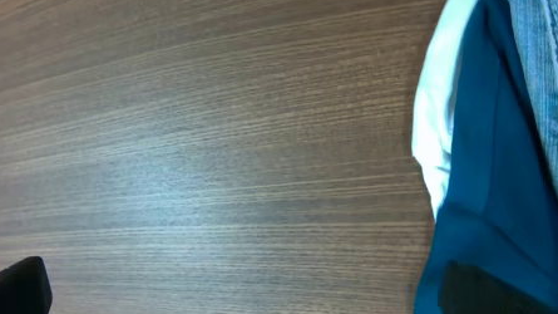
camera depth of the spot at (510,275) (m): 0.193
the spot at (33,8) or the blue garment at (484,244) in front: blue garment at (484,244)
